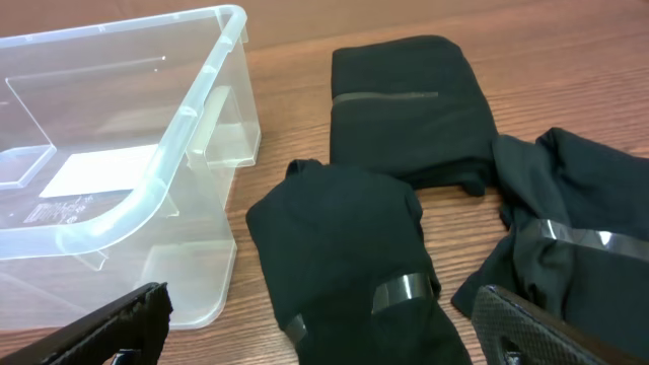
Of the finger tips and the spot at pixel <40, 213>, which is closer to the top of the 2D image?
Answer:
the spot at pixel <40, 213>
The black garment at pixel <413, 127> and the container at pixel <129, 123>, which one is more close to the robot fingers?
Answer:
the black garment
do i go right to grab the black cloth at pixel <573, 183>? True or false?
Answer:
true
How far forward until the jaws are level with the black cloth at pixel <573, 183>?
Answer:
14.7 cm
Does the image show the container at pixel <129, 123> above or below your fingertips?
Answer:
above
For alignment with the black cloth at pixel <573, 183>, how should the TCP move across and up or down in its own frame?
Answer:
18.5 cm to the right, then 3.0 cm down
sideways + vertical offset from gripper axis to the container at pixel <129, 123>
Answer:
23.9 cm to the left, then 3.1 cm down
